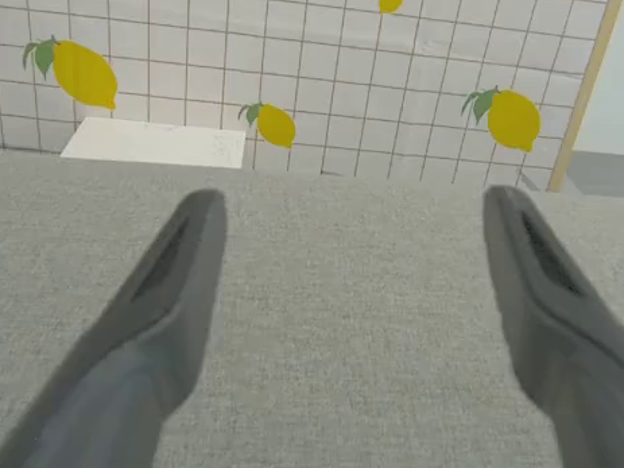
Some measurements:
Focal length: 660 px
Question: Depth estimate for point x=421, y=321, please. (in inches) Leave out the unit.
Answer: 11.8

Question: Roughly how far is point x=549, y=162 from point x=126, y=185 in the actual scene? (in inches) Leave out the unit.
Answer: 29.7

Question: What's the z-distance of point x=549, y=162 from the camera? (in inches) Leave out the unit.
Answer: 38.3

Question: Work out how far point x=326, y=14 is from the camera's viewpoint. (in inches) Leave out the unit.
Answer: 33.0

Question: Let me know whether point x=126, y=185 is farther from the camera than 8 inches. True or false?
Answer: True

Question: depth of point x=65, y=212
(in inches) Leave out the unit.
Answer: 13.8

Question: please estimate depth for point x=173, y=182
(in inches) Leave out the unit.
Answer: 15.4

Question: Is the separation between point x=336, y=88 and the camera under 48 inches? True or false?
Answer: True

